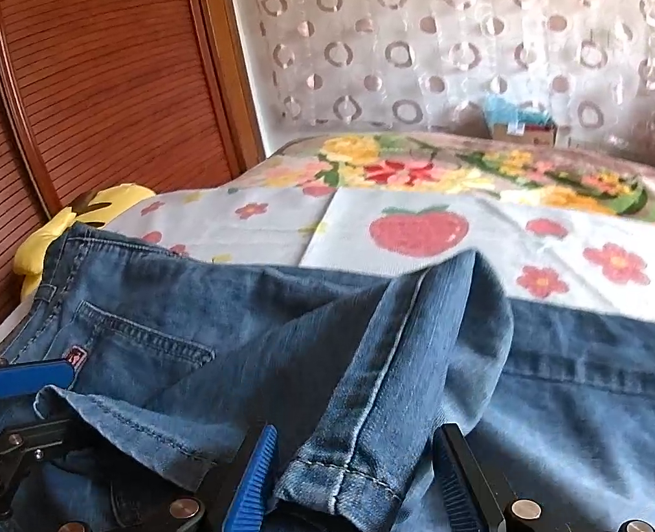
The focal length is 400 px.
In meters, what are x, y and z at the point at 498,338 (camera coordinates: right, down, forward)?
(0.069, 0.028, 0.149)

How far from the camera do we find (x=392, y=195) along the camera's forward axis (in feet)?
1.230

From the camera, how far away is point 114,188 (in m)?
0.771

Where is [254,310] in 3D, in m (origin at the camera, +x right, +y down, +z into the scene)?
(-0.037, 0.022, 0.202)

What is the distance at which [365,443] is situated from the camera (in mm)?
101

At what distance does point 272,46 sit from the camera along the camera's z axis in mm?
1963

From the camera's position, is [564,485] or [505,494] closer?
[505,494]

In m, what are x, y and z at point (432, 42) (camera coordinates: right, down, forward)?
(0.471, -1.099, 1.673)

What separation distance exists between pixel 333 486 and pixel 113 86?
1.093 m

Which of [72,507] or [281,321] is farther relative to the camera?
[281,321]

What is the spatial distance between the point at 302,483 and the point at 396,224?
0.259m

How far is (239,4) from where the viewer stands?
1859 millimetres

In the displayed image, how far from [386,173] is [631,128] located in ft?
4.490

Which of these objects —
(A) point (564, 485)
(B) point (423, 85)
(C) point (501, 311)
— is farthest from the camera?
(B) point (423, 85)

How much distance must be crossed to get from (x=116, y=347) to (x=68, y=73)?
0.892m

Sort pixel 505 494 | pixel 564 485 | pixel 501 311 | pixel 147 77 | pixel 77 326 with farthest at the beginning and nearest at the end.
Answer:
pixel 147 77 > pixel 77 326 > pixel 501 311 > pixel 564 485 > pixel 505 494

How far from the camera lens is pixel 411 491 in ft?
0.321

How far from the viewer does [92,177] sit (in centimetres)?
85.2

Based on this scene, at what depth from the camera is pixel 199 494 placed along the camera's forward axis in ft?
0.247

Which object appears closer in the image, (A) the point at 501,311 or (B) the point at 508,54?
(A) the point at 501,311

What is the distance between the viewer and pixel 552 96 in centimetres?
157.3

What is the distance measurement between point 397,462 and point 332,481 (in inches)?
0.76

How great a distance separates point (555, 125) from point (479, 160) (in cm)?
76.1
